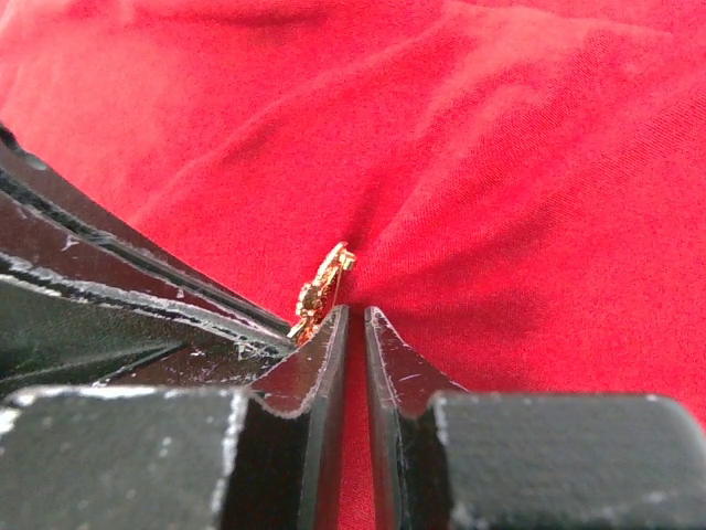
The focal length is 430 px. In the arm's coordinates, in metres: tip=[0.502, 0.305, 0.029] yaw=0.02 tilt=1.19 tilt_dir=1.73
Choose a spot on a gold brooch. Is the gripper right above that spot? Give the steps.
Gold brooch: pixel (314, 292)
Spot straight below the gripper: (354, 316)
Offset right in the image ≈ -0.010 m
Offset up in the image ≈ 0.006 m
Image right, in the arm's axes = (cos(yaw), sin(yaw)) = (cos(0.02), sin(0.02)) = (1.000, 0.020)
Image up, in the arm's axes = (-sin(yaw), cos(yaw)) = (-0.020, 1.000)
Move = offset right × image right + offset up × image up = -0.010 × (1.000, 0.020) + 0.006 × (-0.020, 1.000) = (-0.010, 0.006) m
Goal = tip + move = (0.502, 0.305) + (-0.010, 0.006) = (0.492, 0.311) m
Distance to move = √((-0.010)² + 0.006²) = 0.012 m
Lined up (within 0.02 m)? 0.012 < 0.02, so yes
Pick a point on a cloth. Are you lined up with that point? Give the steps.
Cloth: pixel (501, 151)
Spot straight below the gripper: (354, 316)
Offset right in the image ≈ 0.053 m
Offset up in the image ≈ 0.051 m
Image right, in the arm's axes = (cos(yaw), sin(yaw)) = (cos(0.02), sin(0.02)) = (1.000, 0.020)
Image up, in the arm's axes = (-sin(yaw), cos(yaw)) = (-0.020, 1.000)
Move = offset right × image right + offset up × image up = 0.053 × (1.000, 0.020) + 0.051 × (-0.020, 1.000) = (0.052, 0.052) m
Goal = tip + move = (0.502, 0.305) + (0.052, 0.052) = (0.554, 0.357) m
Distance to move = √(0.052² + 0.052²) = 0.074 m
Lined up (within 0.02 m)? 0.074 ≥ 0.02, so no
